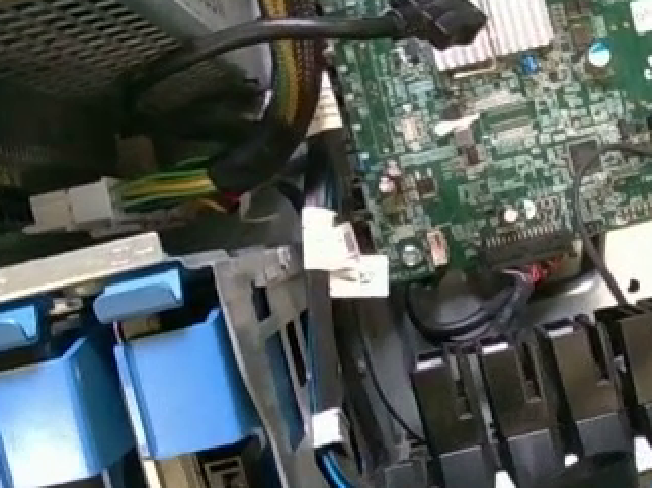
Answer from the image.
point x=434, y=67 distance to camera (cm) = 29.8
which farther point x=138, y=464 or point x=474, y=82 = point x=474, y=82
depth diff point x=403, y=195 - point x=329, y=405 (cm) = 6.9
distance point x=403, y=195 to point x=329, y=405 (cm) = 10.0
camera range to point x=223, y=351 (cm) = 17.3
